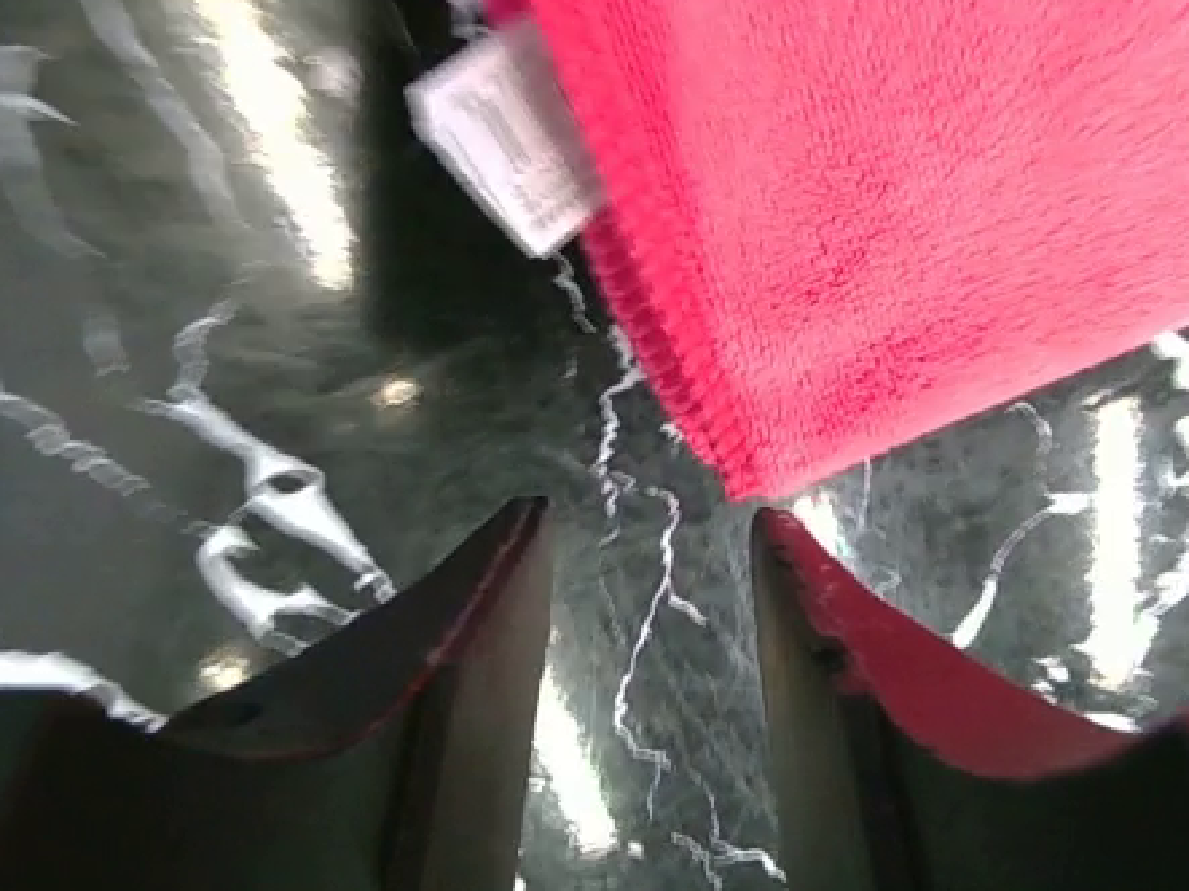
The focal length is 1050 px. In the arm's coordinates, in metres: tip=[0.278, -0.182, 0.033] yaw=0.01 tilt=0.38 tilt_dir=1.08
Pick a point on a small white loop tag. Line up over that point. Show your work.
Small white loop tag: pixel (489, 108)
Where the gripper would land: (622, 435)
Error right in the picture ≈ -0.018 m
Error up in the picture ≈ 0.058 m
Picture right, in the arm's axes = (cos(yaw), sin(yaw)) = (cos(0.01), sin(0.01)) = (1.000, 0.010)
Picture up, in the arm's axes = (-sin(yaw), cos(yaw)) = (-0.010, 1.000)
Move = error right × picture right + error up × picture up = -0.018 × (1.000, 0.010) + 0.058 × (-0.010, 1.000) = (-0.019, 0.058) m
Target = tip + move = (0.278, -0.182) + (-0.019, 0.058) = (0.259, -0.124) m
Distance to move = √((-0.019)² + 0.058²) = 0.061 m
Lined up already (within 0.02 m)? 0.061 ≥ 0.02, so no
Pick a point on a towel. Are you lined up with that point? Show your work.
Towel: pixel (978, 65)
Where the gripper would land: (622, 435)
Error right in the picture ≈ 0.043 m
Error up in the picture ≈ 0.063 m
Picture right, in the arm's axes = (cos(yaw), sin(yaw)) = (cos(0.01), sin(0.01)) = (1.000, 0.010)
Picture up, in the arm's axes = (-sin(yaw), cos(yaw)) = (-0.010, 1.000)
Move = error right × picture right + error up × picture up = 0.043 × (1.000, 0.010) + 0.063 × (-0.010, 1.000) = (0.042, 0.063) m
Target = tip + move = (0.278, -0.182) + (0.042, 0.063) = (0.320, -0.119) m
Distance to move = √(0.042² + 0.063²) = 0.076 m
Lined up (within 0.02 m)? 0.076 ≥ 0.02, so no
